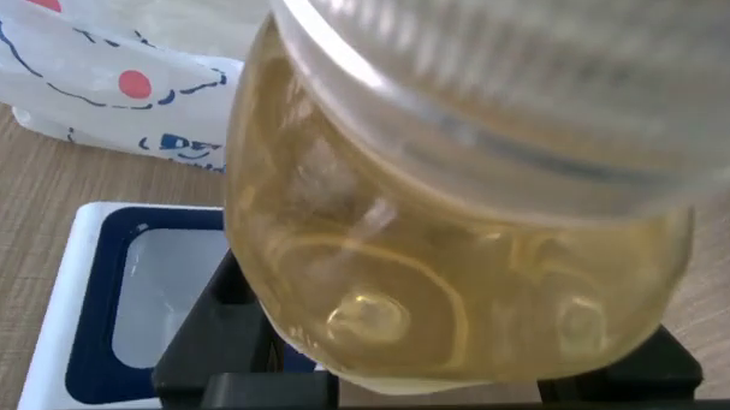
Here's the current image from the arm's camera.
Between the spot at 104,149 and the scanner near 119,307, the distance is 6 inches.
In camera coordinates, the spot at 84,75 has a depth of 7 inches.
Of the two, the spot at 101,17 and the spot at 67,287, the one nearest the camera is the spot at 67,287.
